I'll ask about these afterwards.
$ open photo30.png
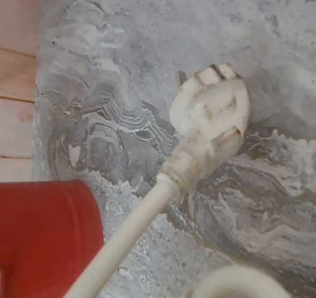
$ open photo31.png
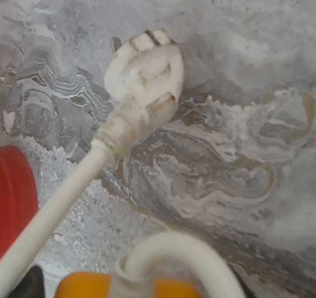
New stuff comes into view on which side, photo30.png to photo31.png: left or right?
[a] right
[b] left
[a]
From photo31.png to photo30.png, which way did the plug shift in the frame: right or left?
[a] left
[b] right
[b]
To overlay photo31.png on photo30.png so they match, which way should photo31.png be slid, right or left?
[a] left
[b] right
[b]
